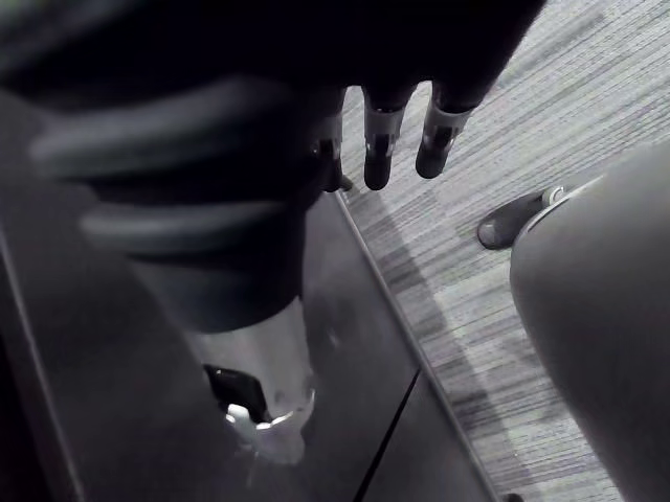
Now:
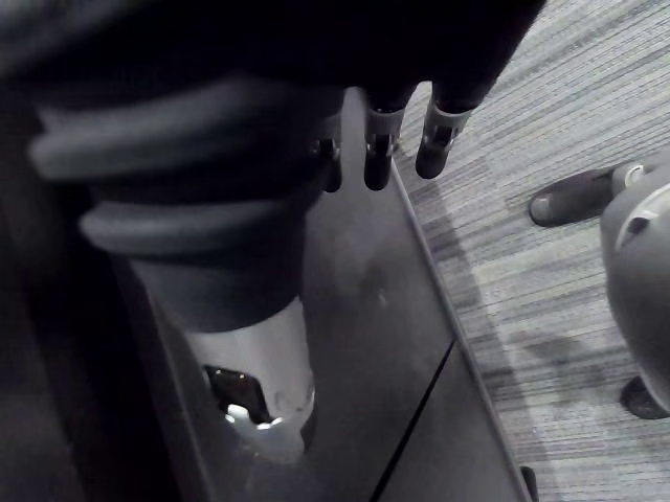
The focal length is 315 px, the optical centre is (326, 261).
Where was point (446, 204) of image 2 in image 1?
[402, 235]
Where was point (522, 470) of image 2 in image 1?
[510, 497]
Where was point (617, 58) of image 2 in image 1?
[535, 95]
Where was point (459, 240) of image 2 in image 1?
[418, 268]
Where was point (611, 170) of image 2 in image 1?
[542, 193]
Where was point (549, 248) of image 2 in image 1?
[501, 269]
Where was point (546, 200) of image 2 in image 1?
[492, 225]
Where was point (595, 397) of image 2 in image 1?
[567, 412]
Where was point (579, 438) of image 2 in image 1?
[559, 456]
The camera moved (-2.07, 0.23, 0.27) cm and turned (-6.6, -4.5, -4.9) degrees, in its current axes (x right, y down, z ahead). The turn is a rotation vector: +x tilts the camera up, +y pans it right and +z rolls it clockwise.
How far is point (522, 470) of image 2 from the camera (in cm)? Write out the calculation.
Match in image 1: (510, 497)
Lens distortion: small
With the camera's turn undone = (510, 497) rotated by (6.6, 4.5, 4.9) degrees = (509, 469)
Parallax in x = 509 - 522 = -13 px
Pixels from centre = 509 - 326 = 183 px
Depth = (focal length · move right - pixels from centre · move ahead) / parallax = (315 · (-2.07) - 183 · 0.27) / (-13) = (-652.05 - 49.41) / (-13) = -701.46 / (-13) = 54.0 cm
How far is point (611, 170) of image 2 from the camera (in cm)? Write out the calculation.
Match in image 1: (542, 193)
Lens distortion: small
With the camera's turn undone = (542, 193) rotated by (6.6, 4.5, 4.9) degrees = (595, 170)
Parallax in x = 595 - 611 = -16 px
Pixels from centre = 595 - 326 = 269 px
Depth = (focal length · move right - pixels from centre · move ahead) / parallax = (315 · (-2.07) - 269 · 0.27) / (-16) = (-652.05 - 72.63) / (-16) = -724.68 / (-16) = 45.3 cm
